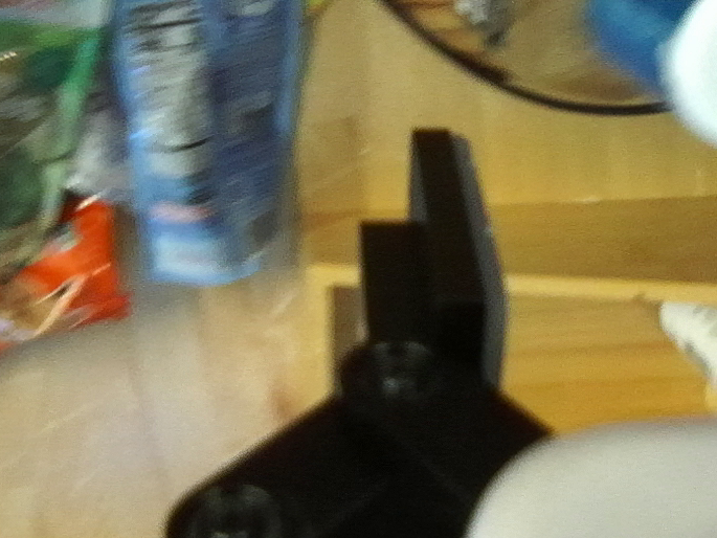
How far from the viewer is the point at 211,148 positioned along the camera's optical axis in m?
0.420

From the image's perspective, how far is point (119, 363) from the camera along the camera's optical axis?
1.638 ft

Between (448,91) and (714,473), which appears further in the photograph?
(448,91)

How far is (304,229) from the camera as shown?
1.584 ft

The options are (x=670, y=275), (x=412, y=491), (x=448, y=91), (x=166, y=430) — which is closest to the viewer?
(x=412, y=491)

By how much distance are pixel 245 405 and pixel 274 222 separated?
0.323ft

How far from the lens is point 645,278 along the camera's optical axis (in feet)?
1.405

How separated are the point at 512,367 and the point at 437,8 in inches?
7.06

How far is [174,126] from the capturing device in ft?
1.329

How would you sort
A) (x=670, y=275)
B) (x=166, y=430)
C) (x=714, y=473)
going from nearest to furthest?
(x=714, y=473) → (x=670, y=275) → (x=166, y=430)

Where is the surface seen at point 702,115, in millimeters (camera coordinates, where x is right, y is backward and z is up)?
(74, -236, 33)

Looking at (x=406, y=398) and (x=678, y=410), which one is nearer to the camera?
(x=406, y=398)

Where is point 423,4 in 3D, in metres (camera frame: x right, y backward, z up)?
(0.025, -0.423, 0.104)

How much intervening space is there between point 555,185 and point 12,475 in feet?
0.926

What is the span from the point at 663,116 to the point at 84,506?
0.322 meters

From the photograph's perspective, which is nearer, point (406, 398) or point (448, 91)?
point (406, 398)

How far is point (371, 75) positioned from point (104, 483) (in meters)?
0.230

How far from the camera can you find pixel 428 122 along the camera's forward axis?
0.470 meters

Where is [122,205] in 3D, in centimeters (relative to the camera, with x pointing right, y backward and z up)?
(-9.6, -44.3, 2.6)

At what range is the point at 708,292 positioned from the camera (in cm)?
42.4

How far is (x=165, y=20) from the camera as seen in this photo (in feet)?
1.293

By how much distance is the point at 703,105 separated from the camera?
23.5cm

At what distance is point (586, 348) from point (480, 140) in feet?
0.374
